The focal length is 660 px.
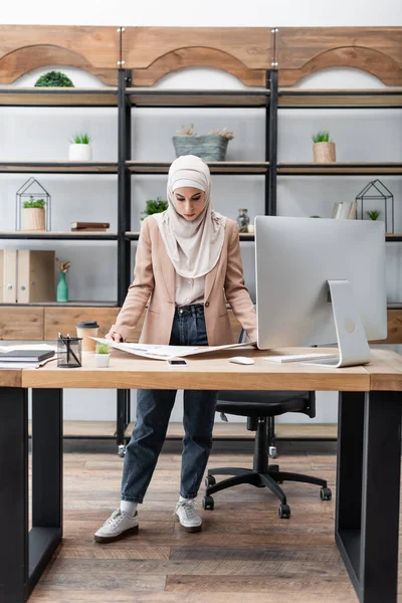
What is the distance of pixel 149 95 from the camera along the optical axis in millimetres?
3791

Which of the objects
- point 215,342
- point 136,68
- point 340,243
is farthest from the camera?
point 136,68

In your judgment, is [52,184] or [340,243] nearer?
[340,243]

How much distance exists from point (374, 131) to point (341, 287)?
2415 millimetres

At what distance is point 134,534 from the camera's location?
8.41ft

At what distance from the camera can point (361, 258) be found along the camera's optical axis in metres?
2.06

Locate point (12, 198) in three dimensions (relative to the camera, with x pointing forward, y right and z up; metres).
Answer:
(4.14, -1.19, 0.65)

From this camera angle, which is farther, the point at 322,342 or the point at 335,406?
the point at 335,406

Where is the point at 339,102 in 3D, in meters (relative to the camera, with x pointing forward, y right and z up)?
(3.97, 0.84, 1.21)

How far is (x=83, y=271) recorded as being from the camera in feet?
13.6

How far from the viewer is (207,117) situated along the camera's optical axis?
13.4 ft

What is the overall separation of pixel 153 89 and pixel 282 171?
0.89 meters

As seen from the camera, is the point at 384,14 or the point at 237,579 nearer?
the point at 237,579

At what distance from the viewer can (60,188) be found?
4.13 m

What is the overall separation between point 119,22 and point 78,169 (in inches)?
38.0

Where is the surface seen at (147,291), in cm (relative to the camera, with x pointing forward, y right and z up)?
(247, -20, 4)

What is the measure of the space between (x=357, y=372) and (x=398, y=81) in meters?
2.71

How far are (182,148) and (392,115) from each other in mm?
1356

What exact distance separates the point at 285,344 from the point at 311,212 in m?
2.26

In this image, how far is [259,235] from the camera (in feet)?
6.19

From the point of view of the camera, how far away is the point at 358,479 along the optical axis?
249 centimetres

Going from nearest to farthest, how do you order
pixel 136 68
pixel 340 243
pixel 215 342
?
1. pixel 340 243
2. pixel 215 342
3. pixel 136 68

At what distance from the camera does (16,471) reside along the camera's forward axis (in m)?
1.98
